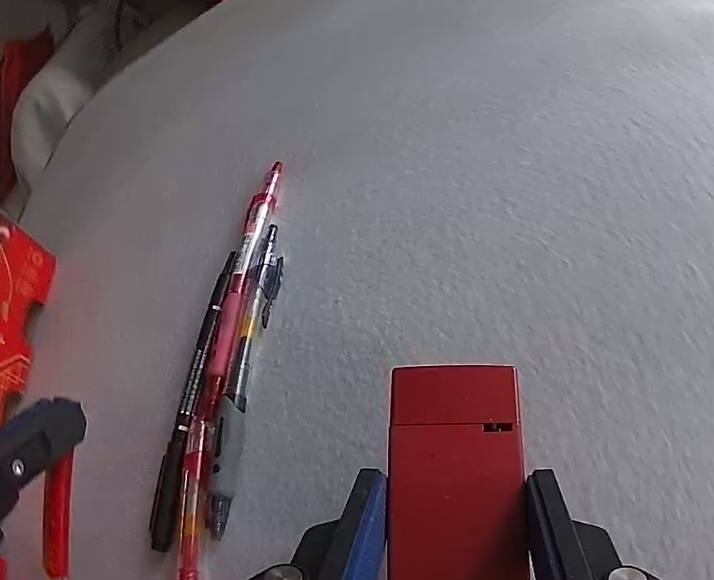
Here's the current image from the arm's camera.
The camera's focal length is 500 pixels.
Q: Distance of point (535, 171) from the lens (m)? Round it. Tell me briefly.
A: The z-distance from the camera to point (535, 171) is 0.19 m.
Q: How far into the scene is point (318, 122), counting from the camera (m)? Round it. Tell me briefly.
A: The camera sees point (318, 122) at a depth of 0.28 m.
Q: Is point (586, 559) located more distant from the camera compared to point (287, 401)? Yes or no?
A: No
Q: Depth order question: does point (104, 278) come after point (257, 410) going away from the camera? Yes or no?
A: Yes
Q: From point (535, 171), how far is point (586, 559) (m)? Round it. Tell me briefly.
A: The distance from point (535, 171) to point (586, 559) is 0.15 m.
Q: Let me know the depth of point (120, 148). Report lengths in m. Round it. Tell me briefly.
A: From the viewpoint of this photo, point (120, 148) is 0.44 m away.
